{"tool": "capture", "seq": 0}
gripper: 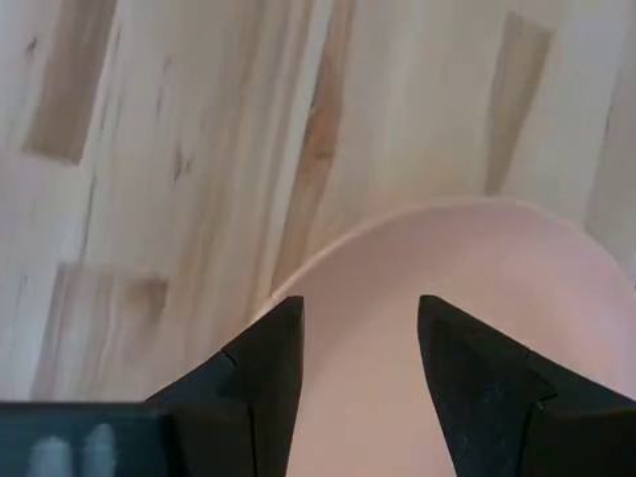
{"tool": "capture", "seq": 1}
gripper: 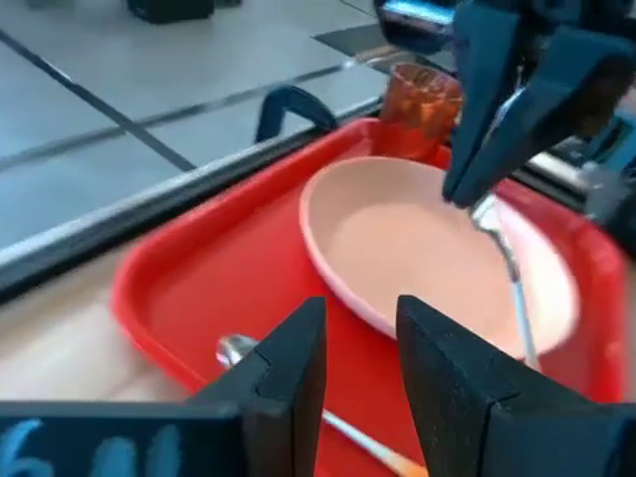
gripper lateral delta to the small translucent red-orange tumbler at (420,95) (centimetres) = 8.6 to the right
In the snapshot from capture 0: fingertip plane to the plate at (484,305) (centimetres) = 11.5
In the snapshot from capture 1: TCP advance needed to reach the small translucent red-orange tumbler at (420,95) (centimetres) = 38.1
